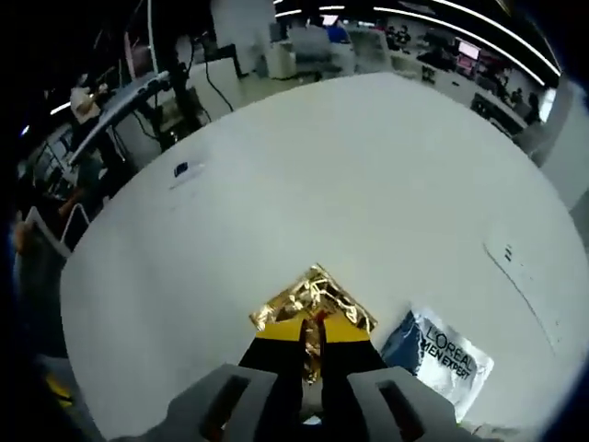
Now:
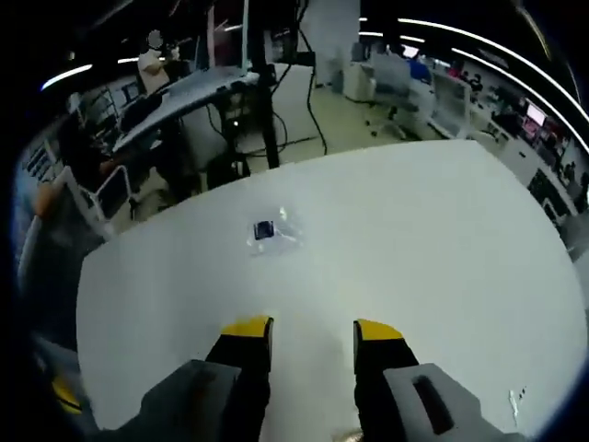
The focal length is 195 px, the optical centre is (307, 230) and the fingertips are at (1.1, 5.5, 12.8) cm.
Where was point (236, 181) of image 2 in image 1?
[163, 154]
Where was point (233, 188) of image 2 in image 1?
[160, 157]
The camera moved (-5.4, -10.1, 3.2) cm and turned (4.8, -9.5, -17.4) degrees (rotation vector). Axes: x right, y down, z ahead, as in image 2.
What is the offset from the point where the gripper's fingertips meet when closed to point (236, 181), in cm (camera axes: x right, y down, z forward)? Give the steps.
Match in image 1: (163, 154)
Lens distortion: too large to triangulate
Depth by eye: about 26.6 cm
Right of the camera: about -10.3 cm
Down from the camera: about -7.2 cm
From the fingertips = (right, down, depth) - fingertips = (-10.3, -7.2, 26.6) - (1.1, 5.5, 12.8) = (-11.4, -12.7, 13.8) cm
Is that point where the fingertips would close? no
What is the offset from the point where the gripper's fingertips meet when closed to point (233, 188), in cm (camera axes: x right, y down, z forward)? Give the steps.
Match in image 1: (160, 157)
Lens distortion: too large to triangulate
Depth by eye: about 25.8 cm
Right of the camera: about -10.5 cm
Down from the camera: about -6.1 cm
From the fingertips = (right, down, depth) - fingertips = (-10.5, -6.1, 25.8) - (1.1, 5.5, 12.8) = (-11.6, -11.6, 13.0) cm
Is that point where the fingertips would close? no
